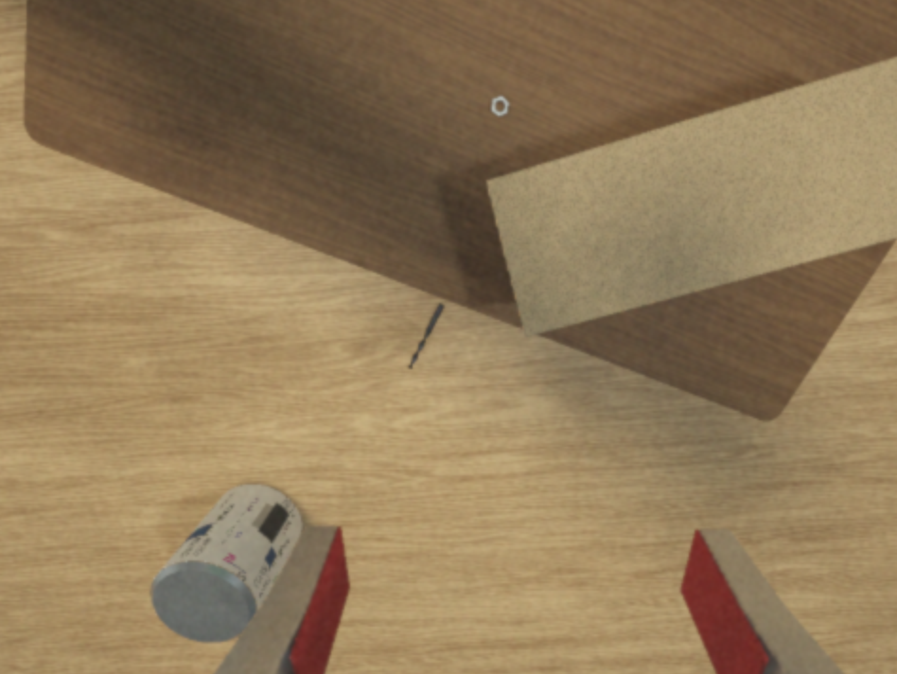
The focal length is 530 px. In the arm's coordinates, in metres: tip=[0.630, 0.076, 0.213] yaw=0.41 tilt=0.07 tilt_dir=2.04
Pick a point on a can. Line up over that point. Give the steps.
Can: at (228, 565)
Where the gripper would land: (496, 314)
Offset right in the image ≈ -0.184 m
Offset up in the image ≈ -0.155 m
Image right, in the arm's axes = (cos(yaw), sin(yaw)) = (cos(0.41), sin(0.41)) = (0.917, 0.399)
Image up, in the arm's axes = (-sin(yaw), cos(yaw)) = (-0.399, 0.917)
Move = offset right × image right + offset up × image up = -0.184 × (0.917, 0.399) + (-0.155) × (-0.399, 0.917) = (-0.107, -0.216) m
New position = tip + move = (0.630, 0.076) + (-0.107, -0.216) = (0.523, -0.140) m
Length of the move = √((-0.107)² + (-0.216)²) = 0.241 m
Lined up before the move (within 0.02 m)? 0.241 ≥ 0.02, so no
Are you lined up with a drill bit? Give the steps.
Drill bit: at (428, 332)
Where the gripper would land: (496, 314)
Offset right in the image ≈ -0.051 m
Offset up in the image ≈ -0.014 m
Image right, in the arm's axes = (cos(yaw), sin(yaw)) = (cos(0.41), sin(0.41)) = (0.917, 0.399)
Image up, in the arm's axes = (-sin(yaw), cos(yaw)) = (-0.399, 0.917)
Move = offset right × image right + offset up × image up = -0.051 × (0.917, 0.399) + (-0.014) × (-0.399, 0.917) = (-0.041, -0.033) m
New position = tip + move = (0.630, 0.076) + (-0.041, -0.033) = (0.589, 0.043) m
Length of the move = √((-0.041)² + (-0.033)²) = 0.053 m
Lined up (within 0.02 m)? 0.053 ≥ 0.02, so no
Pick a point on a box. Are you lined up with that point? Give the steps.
Box: at (714, 197)
Where the gripper would land: (496, 314)
Offset right in the image ≈ 0.109 m
Offset up in the image ≈ 0.085 m
Image right, in the arm's axes = (cos(yaw), sin(yaw)) = (cos(0.41), sin(0.41)) = (0.917, 0.399)
Image up, in the arm's axes = (-sin(yaw), cos(yaw)) = (-0.399, 0.917)
Move = offset right × image right + offset up × image up = 0.109 × (0.917, 0.399) + 0.085 × (-0.399, 0.917) = (0.066, 0.121) m
New position = tip + move = (0.630, 0.076) + (0.066, 0.121) = (0.696, 0.197) m
Length of the move = √(0.066² + 0.121²) = 0.138 m
Lined up (within 0.02 m)? 0.138 ≥ 0.02, so no
